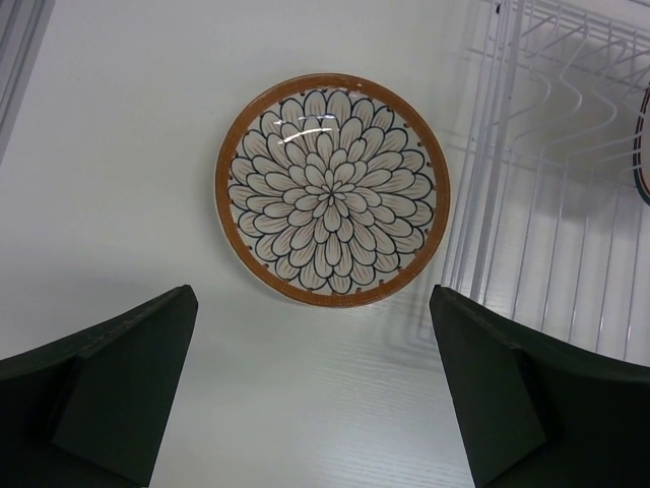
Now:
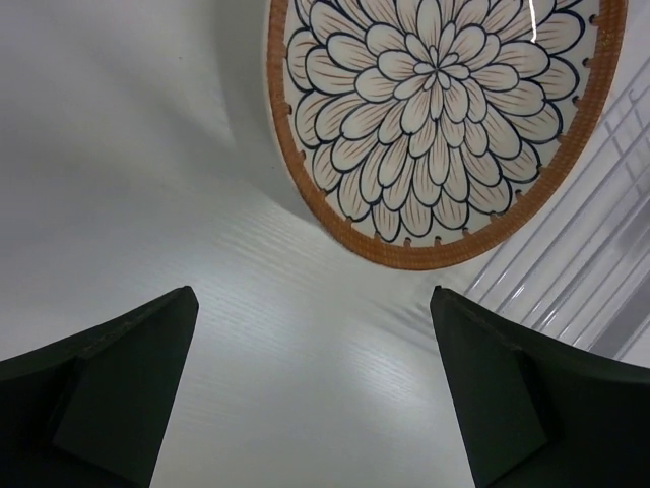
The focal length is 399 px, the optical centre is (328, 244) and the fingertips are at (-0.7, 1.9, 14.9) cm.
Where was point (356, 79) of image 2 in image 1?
[288, 219]
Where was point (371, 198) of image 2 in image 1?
[326, 274]
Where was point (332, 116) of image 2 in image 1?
[282, 242]
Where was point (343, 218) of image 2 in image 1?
[305, 289]
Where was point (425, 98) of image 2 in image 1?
[333, 210]
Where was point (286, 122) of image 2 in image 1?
[249, 253]
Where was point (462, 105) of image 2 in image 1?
[361, 202]
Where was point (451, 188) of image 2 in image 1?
[382, 248]
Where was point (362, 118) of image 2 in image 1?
[301, 236]
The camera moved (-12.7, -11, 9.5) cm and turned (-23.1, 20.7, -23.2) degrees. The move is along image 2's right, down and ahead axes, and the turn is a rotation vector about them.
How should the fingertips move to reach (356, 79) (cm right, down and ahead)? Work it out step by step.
Match in image 1: (288, 219)
Lens distortion: small
Corrected for the turn = (288, 219) rotated by (23.1, -20.7, 23.2) degrees = (171, -19)
Shift in x = 171 - 356 = -185 px
Pixels from centre = 171 - 328 = -157 px
Depth = (focal length × move right - pixels from centre × move ahead) / shift = (399 × (-12.7) - (-157) × 9.5) / (-185) = (-5067.3 - (-1491.5)) / (-185) = -3575.8 / (-185) = 19.3 cm
Right of the camera = (x - centre x) × depth / focal length = (356 - 328) × 19.3 / 399 = 1.4 cm
Down from the camera = (y - centre y) × depth / focal length = (79 - 244) × 19.3 / 399 = -8.0 cm
From the fingertips = (right, down, depth) - fingertips = (1.4, -8.0, 19.3) - (-0.7, 1.9, 14.9) = (2.1, -9.9, 4.4) cm
If I closed now, would that point be between the fingertips? no
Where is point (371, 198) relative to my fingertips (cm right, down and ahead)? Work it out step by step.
Match in image 1: (326, 274)
Lens distortion: small
Corrected for the turn = (326, 274) rotated by (23.1, -20.7, 23.2) degrees = (195, 71)
Shift in x = 195 - 371 = -176 px
Pixels from centre = 195 - 328 = -133 px
Depth = (focal length × move right - pixels from centre × move ahead) / shift = (399 × (-12.7) - (-133) × 9.5) / (-176) = (-5067.3 - (-1263.5)) / (-176) = -3803.8 / (-176) = 21.6 cm
Right of the camera = (x - centre x) × depth / focal length = (371 - 328) × 21.6 / 399 = 2.3 cm
Down from the camera = (y - centre y) × depth / focal length = (198 - 244) × 21.6 / 399 = -2.5 cm
From the fingertips = (right, down, depth) - fingertips = (2.3, -2.5, 21.6) - (-0.7, 1.9, 14.9) = (3.0, -4.4, 6.7) cm
If I closed now, would that point be between the fingertips? no
